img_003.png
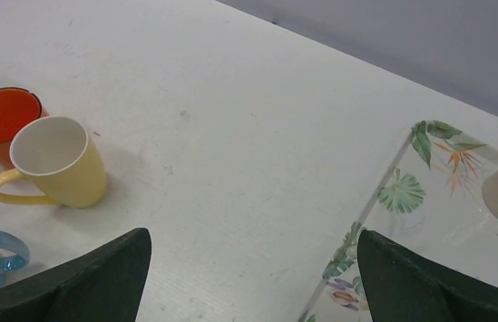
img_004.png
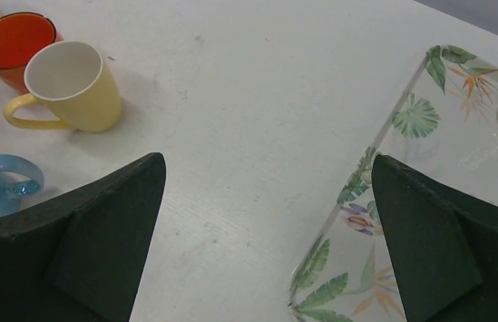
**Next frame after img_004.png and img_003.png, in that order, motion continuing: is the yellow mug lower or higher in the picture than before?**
Lower.

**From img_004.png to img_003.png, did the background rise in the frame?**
No.

